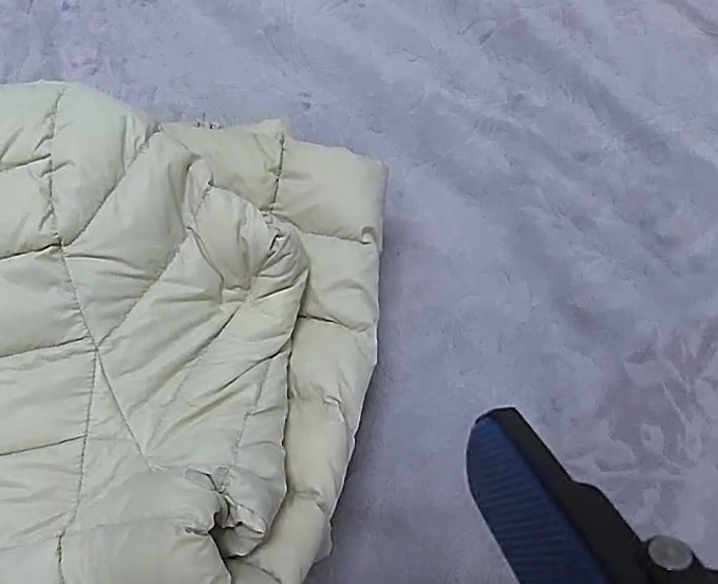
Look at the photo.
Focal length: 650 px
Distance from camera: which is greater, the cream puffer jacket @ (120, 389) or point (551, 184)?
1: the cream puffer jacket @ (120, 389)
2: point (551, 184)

2

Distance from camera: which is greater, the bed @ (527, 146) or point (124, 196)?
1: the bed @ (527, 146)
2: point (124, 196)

1

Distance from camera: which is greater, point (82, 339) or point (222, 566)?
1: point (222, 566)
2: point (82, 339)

2

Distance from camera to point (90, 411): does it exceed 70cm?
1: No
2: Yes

1

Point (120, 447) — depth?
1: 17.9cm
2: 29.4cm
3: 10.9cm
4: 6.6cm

2

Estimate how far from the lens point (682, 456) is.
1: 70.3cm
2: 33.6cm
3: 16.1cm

2

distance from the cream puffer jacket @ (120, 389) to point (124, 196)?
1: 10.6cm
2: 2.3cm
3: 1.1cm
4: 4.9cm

1

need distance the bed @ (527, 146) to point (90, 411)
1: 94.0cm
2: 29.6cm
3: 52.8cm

2

